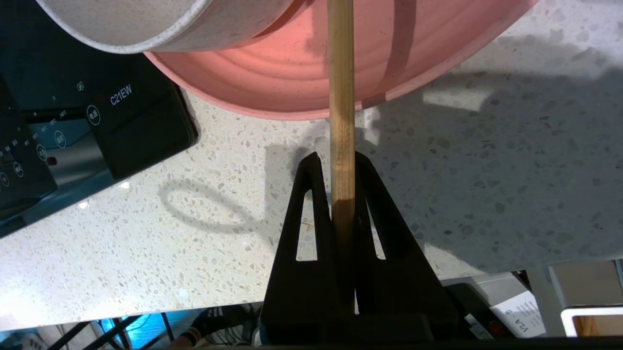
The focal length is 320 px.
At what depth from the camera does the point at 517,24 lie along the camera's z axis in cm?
10.0

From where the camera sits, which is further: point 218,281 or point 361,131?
point 218,281

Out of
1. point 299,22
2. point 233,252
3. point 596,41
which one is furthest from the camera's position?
point 233,252

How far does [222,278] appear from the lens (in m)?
0.20

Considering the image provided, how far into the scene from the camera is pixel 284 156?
151 mm

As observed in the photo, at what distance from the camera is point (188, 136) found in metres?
0.17

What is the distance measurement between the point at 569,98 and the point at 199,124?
0.16 metres

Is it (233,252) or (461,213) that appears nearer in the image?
(461,213)

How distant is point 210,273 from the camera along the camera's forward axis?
0.20 metres

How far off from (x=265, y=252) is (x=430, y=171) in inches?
3.88

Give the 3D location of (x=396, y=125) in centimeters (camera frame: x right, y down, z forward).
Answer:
(3.5, -2.1, 12.4)

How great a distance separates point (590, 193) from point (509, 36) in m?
0.06

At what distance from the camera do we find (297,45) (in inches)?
5.10

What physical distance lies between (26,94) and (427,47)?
0.902ft

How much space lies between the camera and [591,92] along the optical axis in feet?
0.31

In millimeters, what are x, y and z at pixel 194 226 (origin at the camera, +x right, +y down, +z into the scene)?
(-70, 30, 193)

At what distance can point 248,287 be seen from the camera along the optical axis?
18.7 cm
